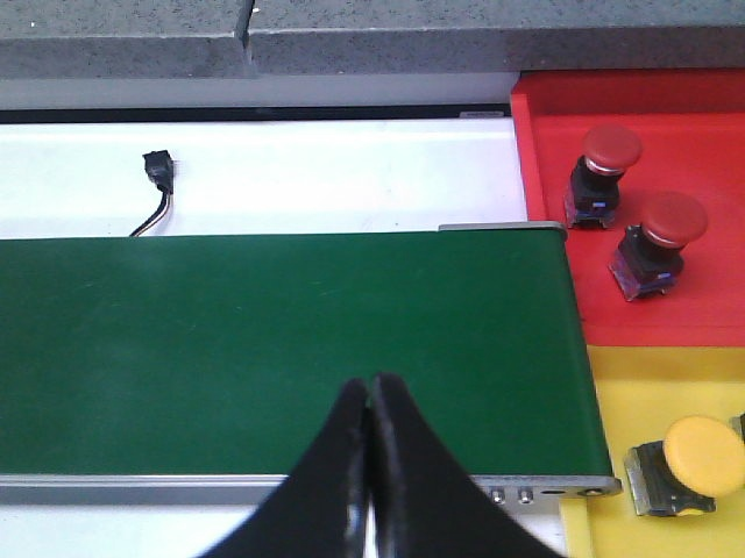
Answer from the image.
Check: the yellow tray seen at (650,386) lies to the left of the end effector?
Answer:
no
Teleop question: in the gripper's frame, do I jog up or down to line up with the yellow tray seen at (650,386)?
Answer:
To aim directly at the yellow tray seen at (650,386), the end effector must shift, in its own frame, down.
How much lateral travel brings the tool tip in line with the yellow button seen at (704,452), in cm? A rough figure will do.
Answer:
For the yellow button seen at (704,452): 15 cm right.
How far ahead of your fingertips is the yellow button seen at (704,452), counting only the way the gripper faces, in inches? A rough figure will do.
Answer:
About 5 in along the axis.
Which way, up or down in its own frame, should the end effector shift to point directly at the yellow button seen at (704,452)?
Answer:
In the gripper frame, the vertical direction toward the yellow button seen at (704,452) is down.
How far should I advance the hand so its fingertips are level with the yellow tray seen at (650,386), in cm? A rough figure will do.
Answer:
Estimated 22 cm.
